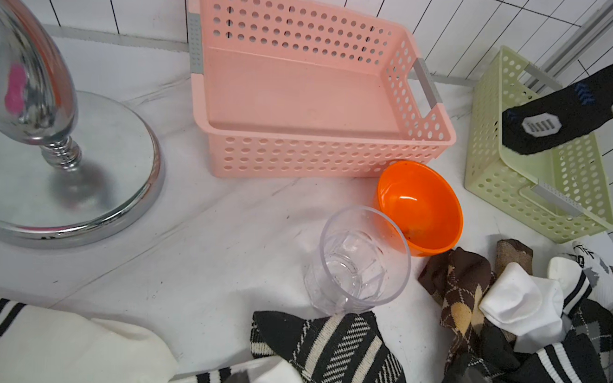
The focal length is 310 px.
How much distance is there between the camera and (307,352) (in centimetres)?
25.5

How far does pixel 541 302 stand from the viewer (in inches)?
12.35

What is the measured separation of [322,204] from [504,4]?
46.5 cm

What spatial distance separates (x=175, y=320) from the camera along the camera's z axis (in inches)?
10.84

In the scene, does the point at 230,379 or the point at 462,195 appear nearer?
the point at 230,379

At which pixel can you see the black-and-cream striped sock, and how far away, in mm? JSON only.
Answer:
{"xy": [331, 356], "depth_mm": 264}

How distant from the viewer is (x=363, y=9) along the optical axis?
47.2 centimetres

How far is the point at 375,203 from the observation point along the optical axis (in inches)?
13.07

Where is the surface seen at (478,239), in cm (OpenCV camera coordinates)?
(24.4, 6.4, 41.1)

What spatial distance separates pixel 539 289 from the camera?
1.064ft

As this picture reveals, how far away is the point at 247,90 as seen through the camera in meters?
0.41

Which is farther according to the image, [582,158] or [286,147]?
[582,158]

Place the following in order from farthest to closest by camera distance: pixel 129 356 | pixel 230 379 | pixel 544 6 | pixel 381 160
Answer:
pixel 544 6 → pixel 381 160 → pixel 129 356 → pixel 230 379

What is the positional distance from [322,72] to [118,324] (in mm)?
382

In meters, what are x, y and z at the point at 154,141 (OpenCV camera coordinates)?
(-0.145, -0.044, 0.328)

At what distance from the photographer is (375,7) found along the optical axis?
47.3 centimetres

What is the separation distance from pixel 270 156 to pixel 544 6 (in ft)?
1.87

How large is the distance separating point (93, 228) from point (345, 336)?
0.758 feet
